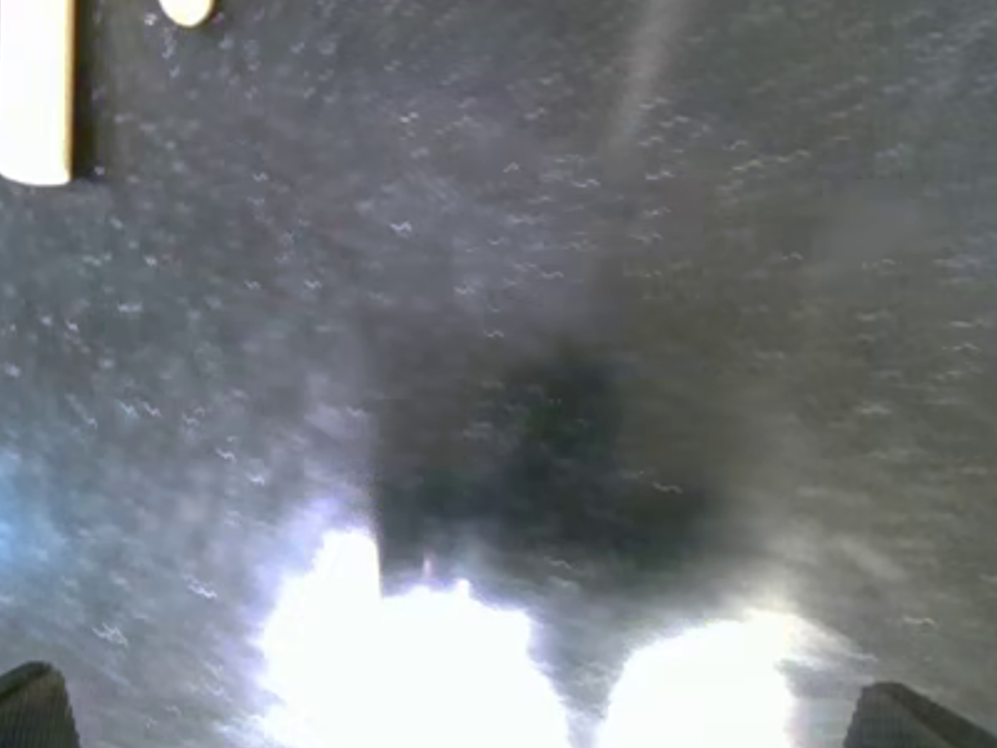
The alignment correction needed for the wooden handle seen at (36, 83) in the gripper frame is 4.0 in to the left and 2.2 in up.
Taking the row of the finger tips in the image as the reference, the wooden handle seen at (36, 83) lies above it.
